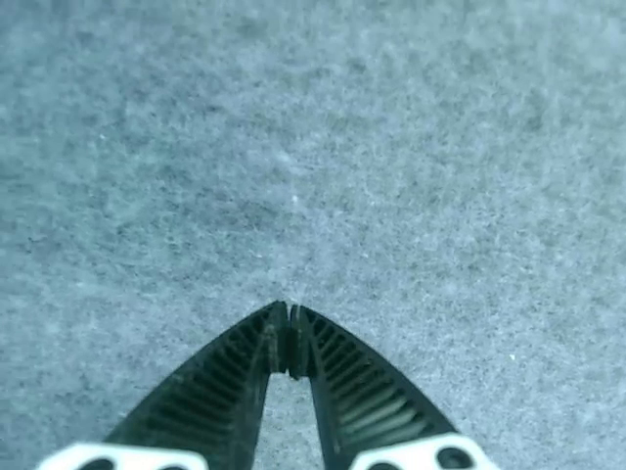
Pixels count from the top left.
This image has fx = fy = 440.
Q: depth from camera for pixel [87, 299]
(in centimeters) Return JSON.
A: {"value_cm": 14}
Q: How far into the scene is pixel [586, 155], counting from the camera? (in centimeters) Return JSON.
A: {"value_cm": 15}
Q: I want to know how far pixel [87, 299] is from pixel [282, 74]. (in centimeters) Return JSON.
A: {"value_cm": 9}
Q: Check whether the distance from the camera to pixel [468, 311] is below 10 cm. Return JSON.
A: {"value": false}
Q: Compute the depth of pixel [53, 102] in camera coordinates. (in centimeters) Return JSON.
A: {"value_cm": 13}
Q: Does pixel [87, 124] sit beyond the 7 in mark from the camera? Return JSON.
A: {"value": false}
